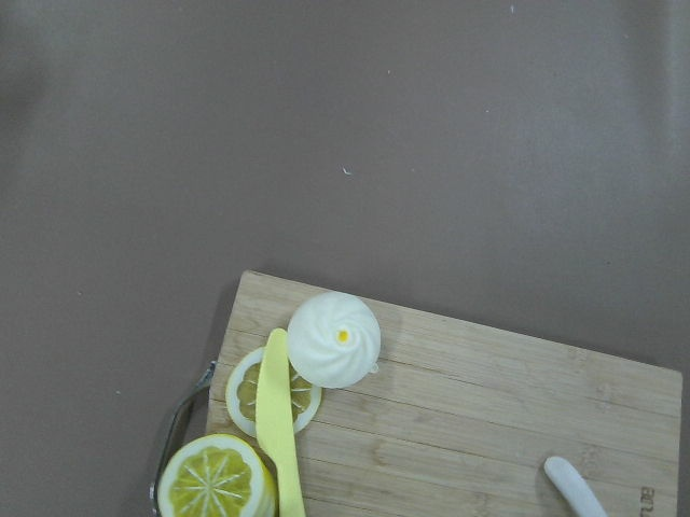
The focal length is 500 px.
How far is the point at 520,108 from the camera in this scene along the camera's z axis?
415 mm

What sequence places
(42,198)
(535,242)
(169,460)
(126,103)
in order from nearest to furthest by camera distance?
(169,460)
(42,198)
(126,103)
(535,242)

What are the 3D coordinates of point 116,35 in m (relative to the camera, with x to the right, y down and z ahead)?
(-0.169, -0.168, 0.370)

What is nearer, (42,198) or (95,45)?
(42,198)

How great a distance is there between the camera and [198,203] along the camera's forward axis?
1.158 ft

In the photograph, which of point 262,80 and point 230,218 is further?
point 262,80

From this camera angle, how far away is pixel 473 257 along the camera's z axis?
379 mm

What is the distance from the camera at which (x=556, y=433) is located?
0.345 meters

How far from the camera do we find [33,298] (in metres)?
0.321

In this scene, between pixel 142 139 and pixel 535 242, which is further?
pixel 535 242

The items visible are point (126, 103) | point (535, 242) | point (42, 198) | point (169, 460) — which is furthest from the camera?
point (535, 242)

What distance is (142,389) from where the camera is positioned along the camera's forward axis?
0.321 m

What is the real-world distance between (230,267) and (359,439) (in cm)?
14.4

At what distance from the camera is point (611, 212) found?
1.337ft

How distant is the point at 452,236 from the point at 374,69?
0.147m

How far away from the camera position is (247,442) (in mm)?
306

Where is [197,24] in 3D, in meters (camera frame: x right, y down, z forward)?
(-0.113, -0.182, 0.383)

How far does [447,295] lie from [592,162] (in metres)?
0.174

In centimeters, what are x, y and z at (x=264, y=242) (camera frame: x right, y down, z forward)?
(-5.7, -1.3, 35.5)

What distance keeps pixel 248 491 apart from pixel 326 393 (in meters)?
0.073

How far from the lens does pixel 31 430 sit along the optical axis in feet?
1.000

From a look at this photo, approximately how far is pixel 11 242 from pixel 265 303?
0.559 ft

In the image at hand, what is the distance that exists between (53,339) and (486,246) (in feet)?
1.006
